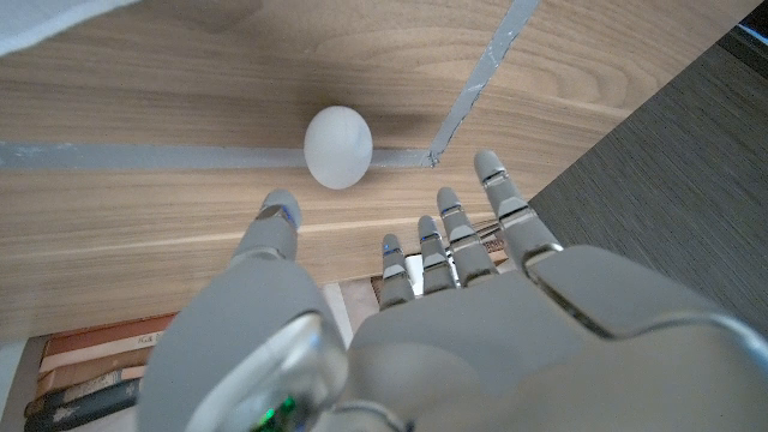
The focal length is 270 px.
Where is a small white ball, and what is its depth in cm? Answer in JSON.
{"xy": [339, 147], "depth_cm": 15.6}
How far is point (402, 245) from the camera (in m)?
0.407
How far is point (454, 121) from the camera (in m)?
0.227
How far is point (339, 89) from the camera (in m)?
0.172
